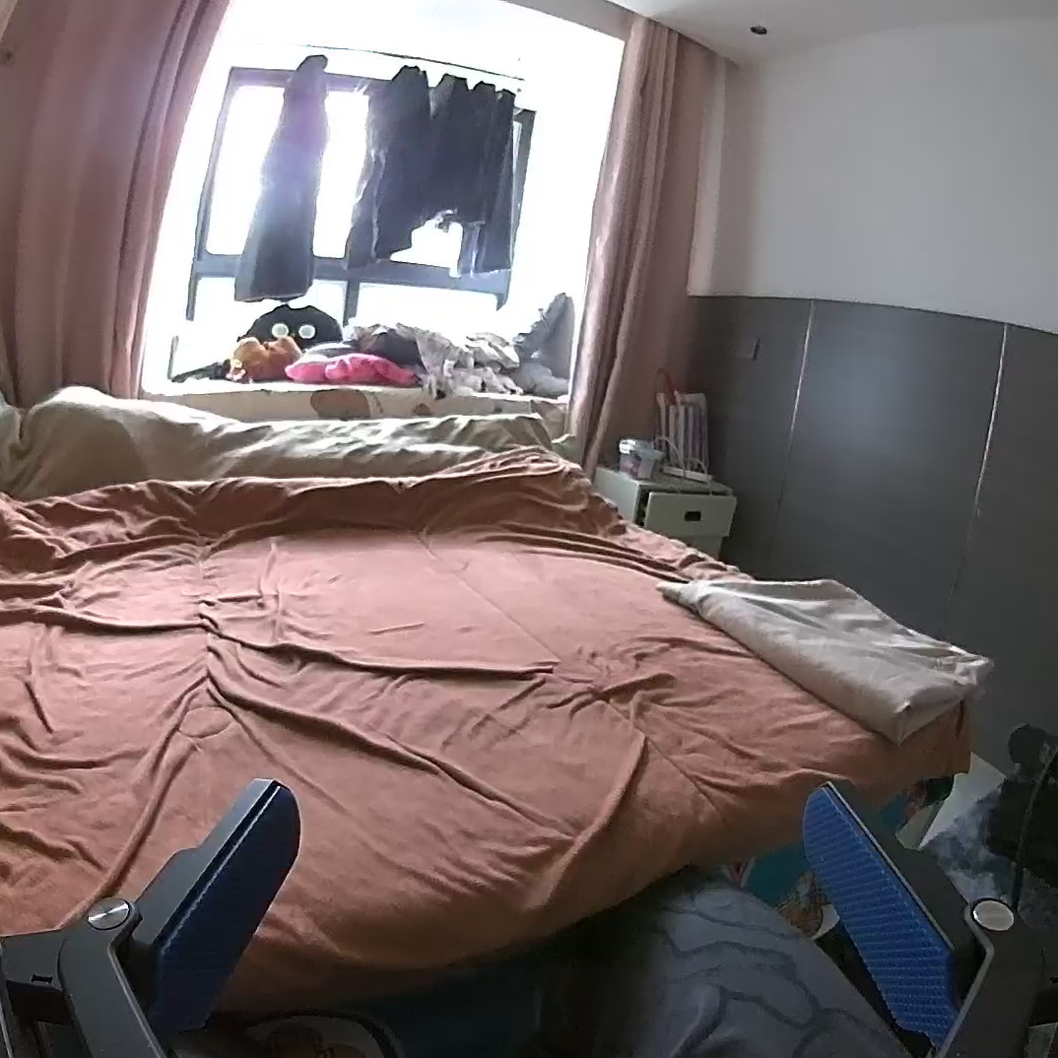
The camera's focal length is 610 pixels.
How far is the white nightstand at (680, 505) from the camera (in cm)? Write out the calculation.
Physical span ≈ 49.9 cm
Edges: (597, 471), (730, 525)
Span in pixels = √((730 - 597)² + (525 - 471)²) = 144 px
Depth = focal length × physical span / span in pixels = 610 × 49.9 / 144 = 211.4 cm
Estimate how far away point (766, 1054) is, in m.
0.246
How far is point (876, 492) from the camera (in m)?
1.611
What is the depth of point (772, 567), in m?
1.983
